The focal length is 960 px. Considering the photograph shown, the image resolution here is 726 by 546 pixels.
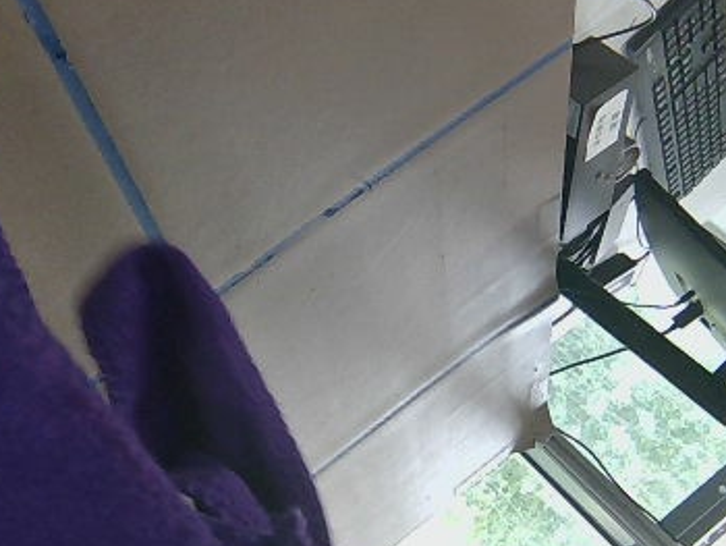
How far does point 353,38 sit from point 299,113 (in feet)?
0.20

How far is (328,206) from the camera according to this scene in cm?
78.3

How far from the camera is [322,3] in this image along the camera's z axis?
63.6 cm

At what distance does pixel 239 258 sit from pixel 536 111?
1.050 ft

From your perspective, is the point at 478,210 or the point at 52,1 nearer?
the point at 52,1

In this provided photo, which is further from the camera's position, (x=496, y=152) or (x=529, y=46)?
(x=496, y=152)

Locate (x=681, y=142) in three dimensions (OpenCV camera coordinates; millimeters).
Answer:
(433, -177, 1365)

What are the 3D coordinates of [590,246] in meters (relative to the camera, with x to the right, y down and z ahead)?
(0.304, -0.035, 1.327)

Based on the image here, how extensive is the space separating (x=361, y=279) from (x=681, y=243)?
1.242ft

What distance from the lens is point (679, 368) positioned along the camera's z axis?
47.27 inches

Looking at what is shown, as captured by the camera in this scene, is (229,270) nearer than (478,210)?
Yes

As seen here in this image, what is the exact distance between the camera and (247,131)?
2.185 feet

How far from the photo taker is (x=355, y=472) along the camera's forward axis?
3.817 ft

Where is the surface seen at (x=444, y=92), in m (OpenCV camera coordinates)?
(0.064, -0.143, 0.787)

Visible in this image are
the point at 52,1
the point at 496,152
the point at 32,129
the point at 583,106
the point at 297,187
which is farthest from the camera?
the point at 583,106

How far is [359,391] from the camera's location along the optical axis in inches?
40.57

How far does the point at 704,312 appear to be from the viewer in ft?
3.96

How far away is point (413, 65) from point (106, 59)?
263mm

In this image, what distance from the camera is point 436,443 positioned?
4.180 feet

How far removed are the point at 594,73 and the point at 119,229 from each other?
59.4 cm

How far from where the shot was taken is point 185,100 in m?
0.61

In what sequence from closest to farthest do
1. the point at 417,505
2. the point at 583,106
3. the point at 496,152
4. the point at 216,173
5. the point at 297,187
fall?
1. the point at 216,173
2. the point at 297,187
3. the point at 496,152
4. the point at 583,106
5. the point at 417,505

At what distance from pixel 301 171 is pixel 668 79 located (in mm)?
664
